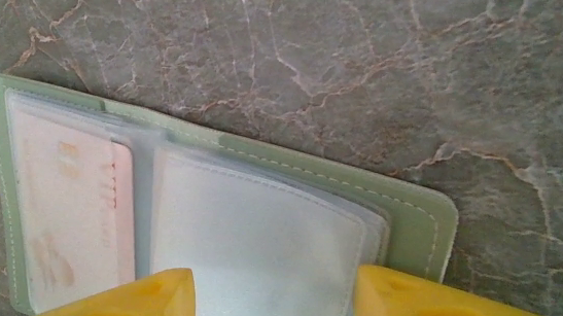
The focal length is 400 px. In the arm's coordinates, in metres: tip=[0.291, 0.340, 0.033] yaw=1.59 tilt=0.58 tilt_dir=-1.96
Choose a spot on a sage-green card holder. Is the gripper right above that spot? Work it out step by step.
Sage-green card holder: pixel (423, 217)
Going straight down, the gripper lands at: (287, 268)
Gap right in the picture ≈ 0.030 m
Gap up in the picture ≈ 0.018 m
Picture right, in the arm's axes = (cos(yaw), sin(yaw)) = (cos(1.59), sin(1.59)) = (-0.019, 1.000)
Picture up, in the arm's axes = (-sin(yaw), cos(yaw)) = (-1.000, -0.019)
Move = gap right · picture right + gap up · picture up = 0.030 · (-0.019, 1.000) + 0.018 · (-1.000, -0.019) = (-0.019, 0.030) m
Goal = tip + move = (0.291, 0.340) + (-0.019, 0.030) = (0.272, 0.370) m
Distance to move = √((-0.019)² + 0.030²) = 0.036 m
Lined up (within 0.02 m)? 0.036 ≥ 0.02, so no
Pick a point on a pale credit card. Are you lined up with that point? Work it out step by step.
Pale credit card: pixel (73, 174)
Going straight down, the gripper lands at: (287, 268)
Gap right in the picture ≈ -0.074 m
Gap up in the picture ≈ 0.013 m
Picture right, in the arm's axes = (cos(yaw), sin(yaw)) = (cos(1.59), sin(1.59)) = (-0.019, 1.000)
Picture up, in the arm's axes = (-sin(yaw), cos(yaw)) = (-1.000, -0.019)
Move = gap right · picture right + gap up · picture up = -0.074 · (-0.019, 1.000) + 0.013 · (-1.000, -0.019) = (-0.012, -0.074) m
Goal = tip + move = (0.291, 0.340) + (-0.012, -0.074) = (0.279, 0.266) m
Distance to move = √((-0.012)² + (-0.074)²) = 0.075 m
Lined up (within 0.02 m)? 0.075 ≥ 0.02, so no
